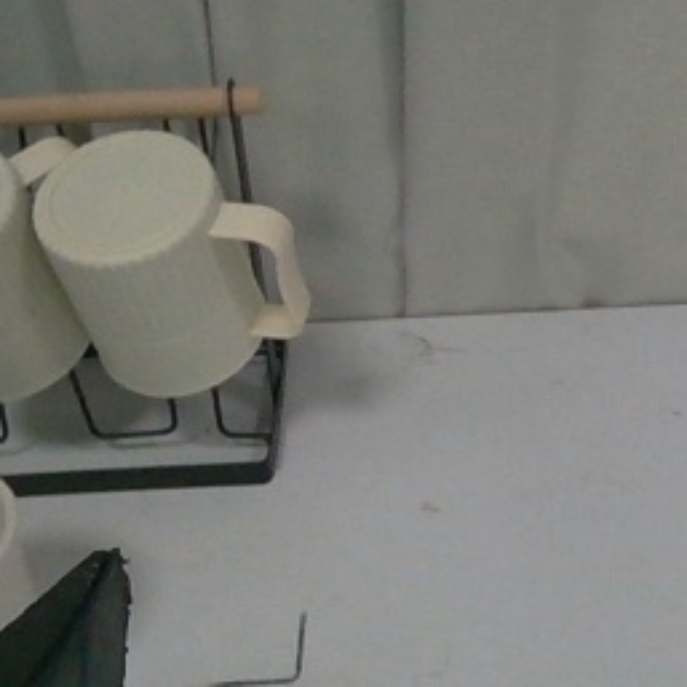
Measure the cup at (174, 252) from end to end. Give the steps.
Real size ~ 11.4 cm
Opposite edges: (114, 136), (234, 369)
Apparent size = sqrt((234 - 114)**2 + (369 - 136)**2) = 262 px
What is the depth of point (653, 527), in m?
0.48
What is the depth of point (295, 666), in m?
0.42
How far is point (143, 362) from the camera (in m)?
0.47
